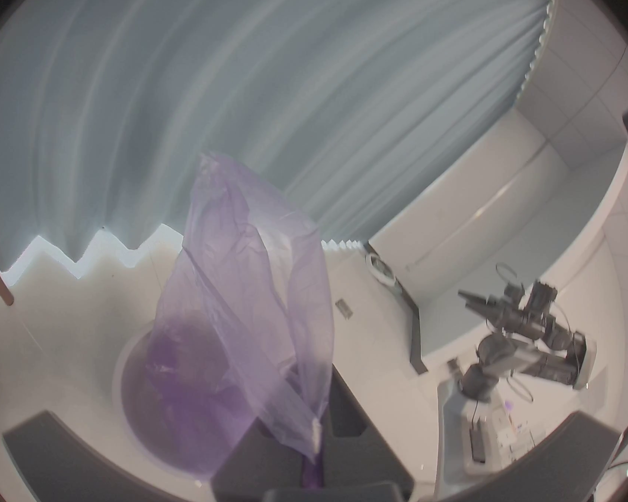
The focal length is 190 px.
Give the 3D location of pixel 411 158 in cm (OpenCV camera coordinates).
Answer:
(59.1, -56.3, 103.8)

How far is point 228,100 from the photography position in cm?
33.0

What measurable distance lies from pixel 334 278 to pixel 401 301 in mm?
1149

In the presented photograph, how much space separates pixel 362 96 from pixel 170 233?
0.731 metres

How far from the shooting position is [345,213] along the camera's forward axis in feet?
3.871

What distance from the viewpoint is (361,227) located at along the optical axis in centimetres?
162.5

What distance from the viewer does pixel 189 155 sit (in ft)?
1.260

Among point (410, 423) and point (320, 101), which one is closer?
point (320, 101)

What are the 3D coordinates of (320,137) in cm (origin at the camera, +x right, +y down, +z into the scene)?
(2.3, -35.6, 55.6)

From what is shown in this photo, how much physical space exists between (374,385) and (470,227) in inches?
74.67

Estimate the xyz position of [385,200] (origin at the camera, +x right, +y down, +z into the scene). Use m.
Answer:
(0.554, -0.389, 1.420)

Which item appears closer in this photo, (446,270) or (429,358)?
(429,358)

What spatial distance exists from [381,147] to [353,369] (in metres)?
0.990

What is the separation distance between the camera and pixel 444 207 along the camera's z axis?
182.6cm

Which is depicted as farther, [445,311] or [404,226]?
[404,226]

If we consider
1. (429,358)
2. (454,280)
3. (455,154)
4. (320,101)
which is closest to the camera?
(320,101)

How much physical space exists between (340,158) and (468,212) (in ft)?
6.004

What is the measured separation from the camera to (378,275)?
182.6cm

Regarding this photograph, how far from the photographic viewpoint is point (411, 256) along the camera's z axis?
205.2cm

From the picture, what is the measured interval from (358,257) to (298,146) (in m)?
1.473

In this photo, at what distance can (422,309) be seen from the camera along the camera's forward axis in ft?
6.361

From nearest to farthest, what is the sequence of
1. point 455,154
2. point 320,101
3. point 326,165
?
point 320,101
point 326,165
point 455,154

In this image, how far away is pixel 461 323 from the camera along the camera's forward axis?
1.142 m
